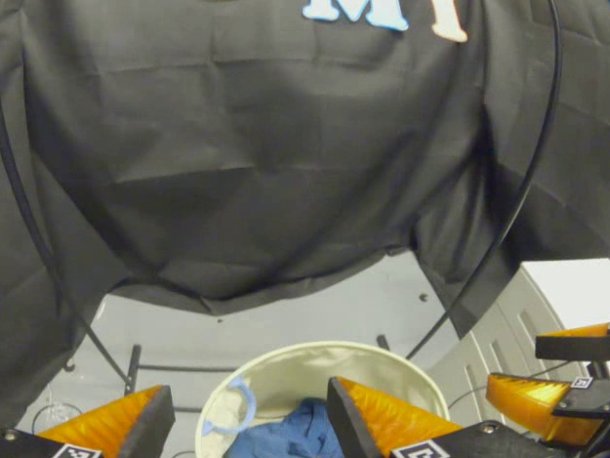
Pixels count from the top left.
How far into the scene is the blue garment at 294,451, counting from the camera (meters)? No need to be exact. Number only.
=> 0.56
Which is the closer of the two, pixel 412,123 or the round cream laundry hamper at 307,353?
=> round cream laundry hamper at 307,353
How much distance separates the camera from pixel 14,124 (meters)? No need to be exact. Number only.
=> 0.54
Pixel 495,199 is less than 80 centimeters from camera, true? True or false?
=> false
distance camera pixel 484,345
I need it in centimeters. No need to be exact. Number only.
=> 65
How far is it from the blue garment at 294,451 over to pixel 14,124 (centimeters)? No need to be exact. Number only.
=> 124
